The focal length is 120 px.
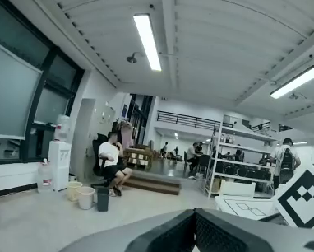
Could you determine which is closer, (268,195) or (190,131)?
(268,195)

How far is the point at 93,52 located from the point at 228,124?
5316mm

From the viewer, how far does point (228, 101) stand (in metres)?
3.382

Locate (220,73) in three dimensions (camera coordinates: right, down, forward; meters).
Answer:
(1.337, -1.217, 2.455)

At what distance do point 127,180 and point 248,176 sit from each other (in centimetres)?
321.9

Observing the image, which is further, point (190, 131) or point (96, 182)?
point (190, 131)

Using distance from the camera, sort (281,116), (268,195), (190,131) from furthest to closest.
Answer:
(190,131) > (281,116) > (268,195)

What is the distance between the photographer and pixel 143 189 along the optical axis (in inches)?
109.16

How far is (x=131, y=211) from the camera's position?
169.5cm

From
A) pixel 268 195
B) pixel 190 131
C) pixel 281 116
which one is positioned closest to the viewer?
pixel 268 195

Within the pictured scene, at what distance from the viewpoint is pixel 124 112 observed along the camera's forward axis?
494.6cm

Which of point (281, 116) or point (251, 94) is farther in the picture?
point (281, 116)

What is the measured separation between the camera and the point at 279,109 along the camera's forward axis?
2.716 m

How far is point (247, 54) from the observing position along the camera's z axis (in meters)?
1.674

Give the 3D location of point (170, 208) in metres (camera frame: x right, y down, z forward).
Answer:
(0.178, 1.455, 1.923)

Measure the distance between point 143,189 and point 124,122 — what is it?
8.047 ft

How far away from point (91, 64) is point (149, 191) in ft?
10.791

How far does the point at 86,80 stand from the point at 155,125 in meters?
3.306

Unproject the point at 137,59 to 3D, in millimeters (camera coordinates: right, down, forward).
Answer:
(-481, -1510, 2782)

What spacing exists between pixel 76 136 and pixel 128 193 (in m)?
1.665

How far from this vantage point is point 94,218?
134.5cm

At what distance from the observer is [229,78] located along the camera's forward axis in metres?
2.480

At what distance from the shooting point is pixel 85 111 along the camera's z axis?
2.742 meters
